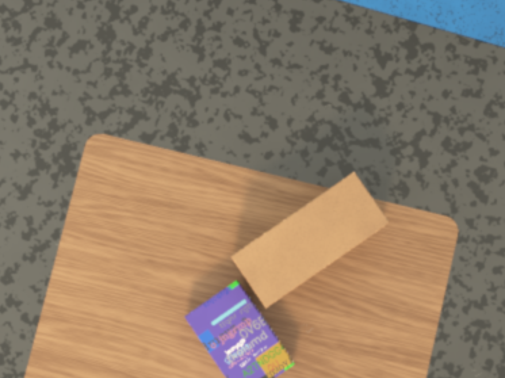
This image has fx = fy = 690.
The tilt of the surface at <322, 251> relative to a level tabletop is 0 degrees.
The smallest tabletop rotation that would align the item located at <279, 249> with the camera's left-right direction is 34 degrees.
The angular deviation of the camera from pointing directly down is 7 degrees.
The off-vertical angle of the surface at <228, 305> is 90 degrees.
